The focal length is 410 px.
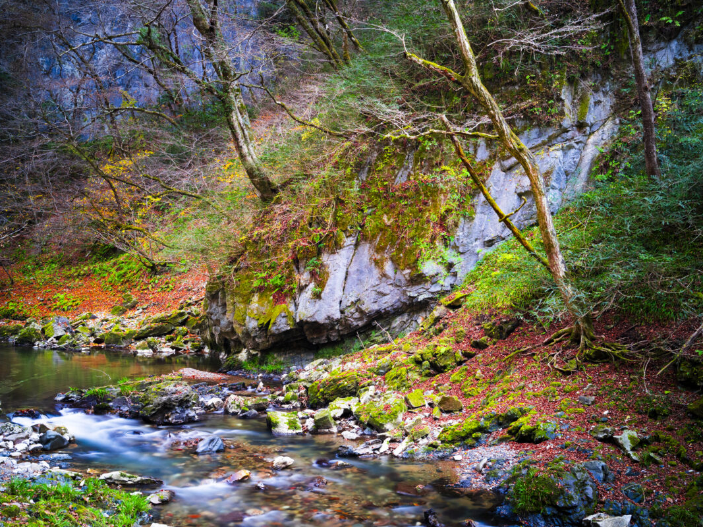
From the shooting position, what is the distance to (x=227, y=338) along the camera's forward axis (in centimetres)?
1204

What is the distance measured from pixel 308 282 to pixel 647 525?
8.06 metres

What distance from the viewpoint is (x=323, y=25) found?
48.3ft

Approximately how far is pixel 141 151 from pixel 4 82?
10.7 meters

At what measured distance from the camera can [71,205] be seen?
20.1m

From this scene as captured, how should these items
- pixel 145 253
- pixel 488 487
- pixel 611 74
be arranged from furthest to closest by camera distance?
pixel 145 253
pixel 611 74
pixel 488 487

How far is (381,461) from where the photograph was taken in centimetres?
540

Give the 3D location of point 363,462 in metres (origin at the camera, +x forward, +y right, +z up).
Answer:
(5.41, 0.16, -2.62)

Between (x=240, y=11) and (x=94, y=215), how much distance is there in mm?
11640

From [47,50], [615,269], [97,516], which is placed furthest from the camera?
[47,50]

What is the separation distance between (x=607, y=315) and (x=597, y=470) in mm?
2477

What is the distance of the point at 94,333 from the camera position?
51.8 ft

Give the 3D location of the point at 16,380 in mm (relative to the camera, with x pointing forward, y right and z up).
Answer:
(9967, -7893, -2756)

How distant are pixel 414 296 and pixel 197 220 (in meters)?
8.45

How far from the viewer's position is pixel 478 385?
6219 millimetres

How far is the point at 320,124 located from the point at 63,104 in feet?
61.7

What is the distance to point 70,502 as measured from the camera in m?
3.74

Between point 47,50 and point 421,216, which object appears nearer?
point 421,216

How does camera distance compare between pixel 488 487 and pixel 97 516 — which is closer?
pixel 97 516

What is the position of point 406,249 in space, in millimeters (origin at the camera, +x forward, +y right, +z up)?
(9410, 1274, 325)

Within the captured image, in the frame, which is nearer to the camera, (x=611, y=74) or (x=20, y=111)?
(x=611, y=74)

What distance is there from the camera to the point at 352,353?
946 centimetres

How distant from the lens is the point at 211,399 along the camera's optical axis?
8549 mm
